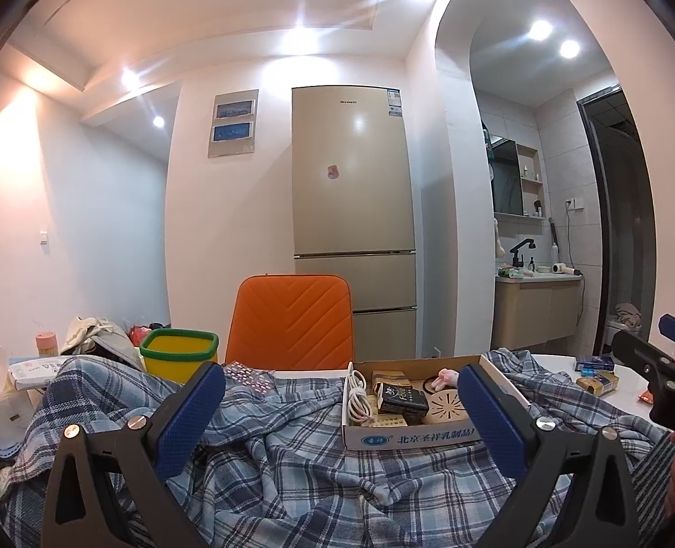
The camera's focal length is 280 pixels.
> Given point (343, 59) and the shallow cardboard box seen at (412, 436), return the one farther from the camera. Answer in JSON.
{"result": "point (343, 59)"}
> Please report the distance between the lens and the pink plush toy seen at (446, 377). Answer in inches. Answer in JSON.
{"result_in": 15.4}
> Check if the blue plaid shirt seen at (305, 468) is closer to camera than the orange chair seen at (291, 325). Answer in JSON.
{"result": true}
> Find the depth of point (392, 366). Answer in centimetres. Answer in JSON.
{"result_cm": 44.1}
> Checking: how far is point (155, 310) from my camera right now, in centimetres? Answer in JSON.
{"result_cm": 287.1}
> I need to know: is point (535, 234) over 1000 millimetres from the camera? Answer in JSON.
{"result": true}
